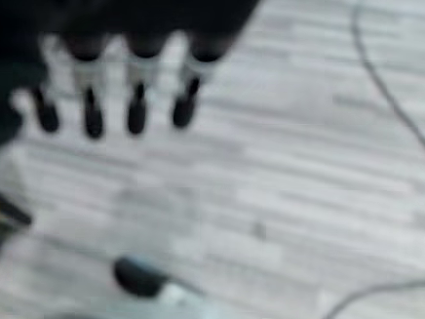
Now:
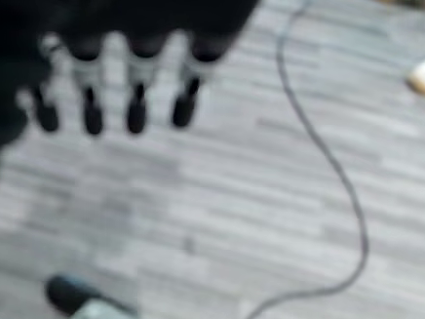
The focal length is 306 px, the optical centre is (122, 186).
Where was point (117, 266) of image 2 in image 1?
[183, 251]
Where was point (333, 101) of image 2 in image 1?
[421, 75]
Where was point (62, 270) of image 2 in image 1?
[128, 252]
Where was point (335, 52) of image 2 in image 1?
[420, 20]
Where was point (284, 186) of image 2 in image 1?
[366, 169]
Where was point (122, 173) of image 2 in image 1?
[184, 157]
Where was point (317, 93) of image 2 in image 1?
[401, 66]
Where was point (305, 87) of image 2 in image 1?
[387, 60]
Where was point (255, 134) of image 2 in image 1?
[331, 112]
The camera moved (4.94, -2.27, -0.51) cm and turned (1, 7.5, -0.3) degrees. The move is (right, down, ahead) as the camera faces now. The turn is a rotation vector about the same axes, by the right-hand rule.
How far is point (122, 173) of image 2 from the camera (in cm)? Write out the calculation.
In image 1: (184, 157)
Lens distortion: small
Corrected for the turn = (184, 157) rotated by (-1, -7.5, 0.3) degrees = (143, 163)
Disparity in x = 143 - 122 = 21 px
Pixels from centre = 143 - 122 = 21 px
Depth = (focal length × move right - pixels from centre × move ahead) / disparity = (306 × 4.94 - 21 × (-0.51)) / 21 = (1511.64 - (-10.71)) / 21 = 1522.35 / 21 = 72.5 cm
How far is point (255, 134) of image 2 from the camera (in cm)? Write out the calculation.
In image 1: (331, 112)
Lens distortion: small
Corrected for the turn = (331, 112) rotated by (-1, -7.5, 0.3) degrees = (276, 124)
Disparity in x = 276 - 255 = 21 px
Pixels from centre = 276 - 122 = 154 px
Depth = (focal length × move right - pixels from centre × move ahead) / disparity = (306 × 4.94 - 154 × (-0.51)) / 21 = (1511.64 - (-78.54)) / 21 = 1590.18 / 21 = 75.7 cm
